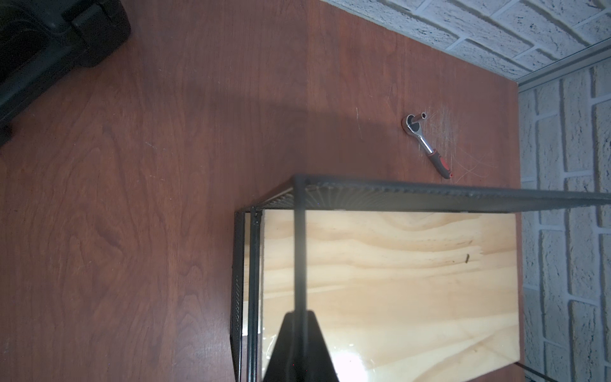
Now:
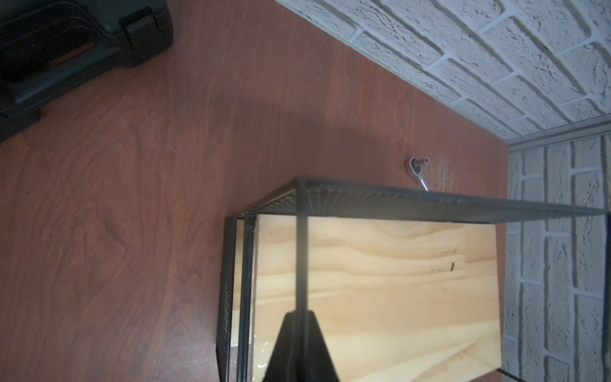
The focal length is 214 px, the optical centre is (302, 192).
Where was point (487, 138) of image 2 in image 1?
[493, 81]
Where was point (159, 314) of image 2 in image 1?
[167, 308]
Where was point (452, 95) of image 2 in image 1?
[449, 38]
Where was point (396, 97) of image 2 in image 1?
[385, 51]
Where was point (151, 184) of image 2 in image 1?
[136, 184]
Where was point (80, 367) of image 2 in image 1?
[101, 365]
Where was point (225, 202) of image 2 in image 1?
[214, 191]
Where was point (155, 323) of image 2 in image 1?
[165, 317]
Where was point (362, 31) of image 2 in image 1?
out of view
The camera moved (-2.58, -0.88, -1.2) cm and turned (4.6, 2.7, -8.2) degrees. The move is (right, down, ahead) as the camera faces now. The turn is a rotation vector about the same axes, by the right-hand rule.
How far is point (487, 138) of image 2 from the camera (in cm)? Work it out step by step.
In image 1: (493, 81)
Lens distortion: small
Corrected for the turn = (493, 81) rotated by (-4.6, -2.7, 8.2) degrees = (482, 131)
Parallax in y = 131 - 138 = -7 px, too small to triangulate
Estimated depth ~ 57.7 cm
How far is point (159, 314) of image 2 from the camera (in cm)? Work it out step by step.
In image 1: (167, 308)
Lens distortion: small, but non-square pixels can throw off triangulation
Estimated depth ~ 25.7 cm
